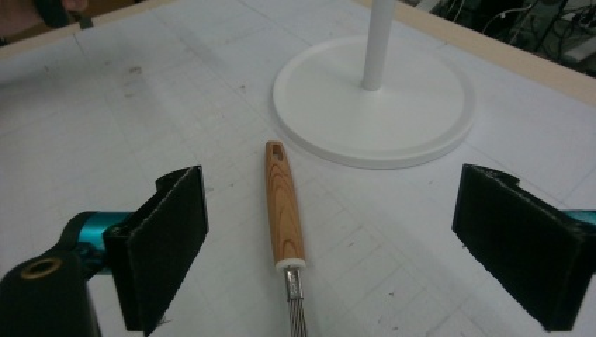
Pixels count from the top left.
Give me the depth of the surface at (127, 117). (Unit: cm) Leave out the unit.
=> 33.1
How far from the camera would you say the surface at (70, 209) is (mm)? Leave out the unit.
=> 256
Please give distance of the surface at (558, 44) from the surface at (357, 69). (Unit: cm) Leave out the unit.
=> 168.2
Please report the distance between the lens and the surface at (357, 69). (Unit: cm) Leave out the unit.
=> 33.5
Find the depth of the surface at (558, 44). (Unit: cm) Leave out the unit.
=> 143.8
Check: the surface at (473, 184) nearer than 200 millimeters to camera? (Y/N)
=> Y
